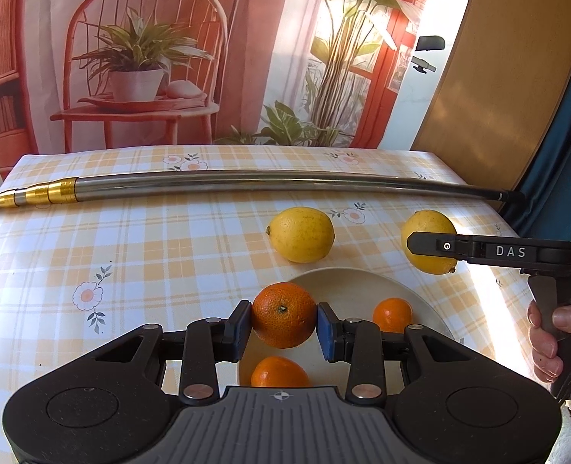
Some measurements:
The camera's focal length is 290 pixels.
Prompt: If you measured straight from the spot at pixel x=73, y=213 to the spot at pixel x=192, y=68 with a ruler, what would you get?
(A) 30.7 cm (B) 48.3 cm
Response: (B) 48.3 cm

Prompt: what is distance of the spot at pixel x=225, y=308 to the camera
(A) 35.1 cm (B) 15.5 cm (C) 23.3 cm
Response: (C) 23.3 cm

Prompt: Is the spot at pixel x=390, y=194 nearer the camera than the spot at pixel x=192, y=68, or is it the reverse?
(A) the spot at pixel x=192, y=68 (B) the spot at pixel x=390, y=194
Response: (B) the spot at pixel x=390, y=194

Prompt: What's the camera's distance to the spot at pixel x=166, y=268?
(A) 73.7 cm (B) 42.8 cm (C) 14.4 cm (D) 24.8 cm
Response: (D) 24.8 cm

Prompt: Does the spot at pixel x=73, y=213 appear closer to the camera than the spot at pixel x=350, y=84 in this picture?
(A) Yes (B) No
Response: (A) Yes

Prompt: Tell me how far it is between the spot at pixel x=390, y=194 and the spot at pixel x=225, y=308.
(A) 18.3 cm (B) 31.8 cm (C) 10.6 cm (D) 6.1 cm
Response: (B) 31.8 cm

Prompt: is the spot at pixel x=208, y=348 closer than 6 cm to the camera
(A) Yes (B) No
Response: (B) No

